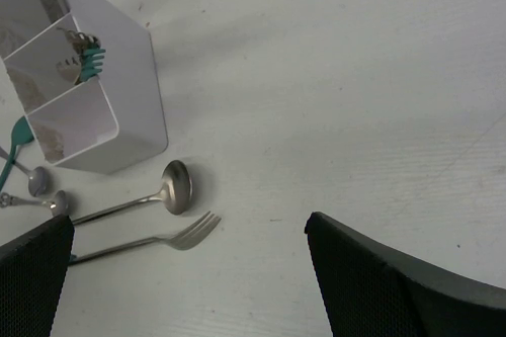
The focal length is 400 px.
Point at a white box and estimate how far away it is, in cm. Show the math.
Position in the image: (101, 124)
Edges: (16, 91), (149, 34)
Apparent size = sqrt((149 - 16)^2 + (91 - 34)^2) = 145 px
Physical size ≈ 14.6 cm
Distance from the camera = focal length * physical size / apparent size = 400 * 14.6 / 145 = 40.3 cm
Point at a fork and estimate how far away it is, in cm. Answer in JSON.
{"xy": [196, 233], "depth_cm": 35.3}
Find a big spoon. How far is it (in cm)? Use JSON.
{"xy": [176, 192], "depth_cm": 34.9}
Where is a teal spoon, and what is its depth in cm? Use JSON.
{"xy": [20, 135], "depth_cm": 50.8}
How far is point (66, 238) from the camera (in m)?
0.139
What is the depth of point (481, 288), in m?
0.075
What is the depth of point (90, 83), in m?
0.329
